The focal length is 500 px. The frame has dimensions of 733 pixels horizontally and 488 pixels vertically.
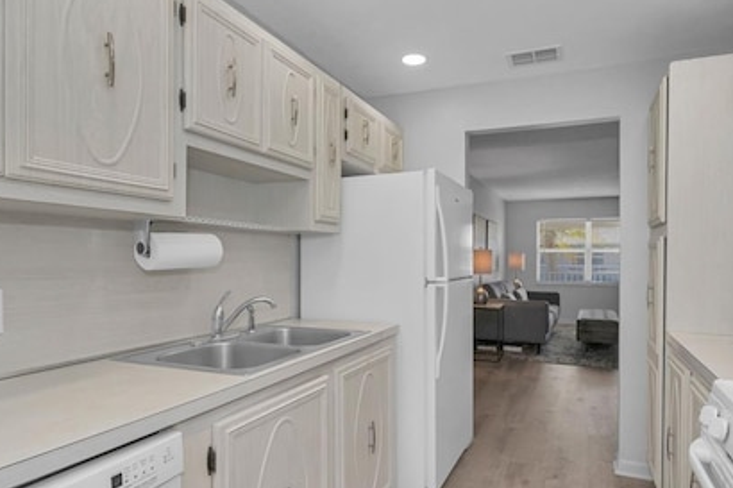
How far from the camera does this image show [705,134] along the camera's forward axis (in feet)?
7.69

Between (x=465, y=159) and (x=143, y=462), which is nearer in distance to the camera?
(x=143, y=462)

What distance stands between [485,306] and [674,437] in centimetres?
459

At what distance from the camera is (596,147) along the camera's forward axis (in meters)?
6.05

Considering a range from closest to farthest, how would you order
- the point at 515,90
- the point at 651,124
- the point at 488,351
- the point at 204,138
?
the point at 204,138 → the point at 651,124 → the point at 515,90 → the point at 488,351

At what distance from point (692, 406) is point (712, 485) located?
69 centimetres

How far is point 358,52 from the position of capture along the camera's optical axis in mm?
3197

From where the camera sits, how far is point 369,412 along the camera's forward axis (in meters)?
2.23

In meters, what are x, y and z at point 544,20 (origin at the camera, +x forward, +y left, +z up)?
(2.77, -0.94, 1.15)

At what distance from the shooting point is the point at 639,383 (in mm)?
3013

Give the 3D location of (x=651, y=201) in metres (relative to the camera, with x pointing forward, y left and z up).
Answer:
(2.84, -1.60, 0.23)

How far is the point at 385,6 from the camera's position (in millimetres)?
2643

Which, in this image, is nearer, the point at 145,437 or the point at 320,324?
the point at 145,437

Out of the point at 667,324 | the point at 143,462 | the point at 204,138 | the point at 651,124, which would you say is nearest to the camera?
the point at 143,462

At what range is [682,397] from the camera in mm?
1901

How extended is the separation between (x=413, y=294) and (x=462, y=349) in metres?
0.71

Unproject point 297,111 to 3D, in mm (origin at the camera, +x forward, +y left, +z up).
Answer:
(2371, 311, 586)

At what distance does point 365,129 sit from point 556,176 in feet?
18.2

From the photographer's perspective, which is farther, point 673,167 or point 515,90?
point 515,90

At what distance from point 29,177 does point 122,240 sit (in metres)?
0.61

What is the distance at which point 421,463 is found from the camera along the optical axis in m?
2.50

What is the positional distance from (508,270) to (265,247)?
8.62 metres

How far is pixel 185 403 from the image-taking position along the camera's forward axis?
1.18m
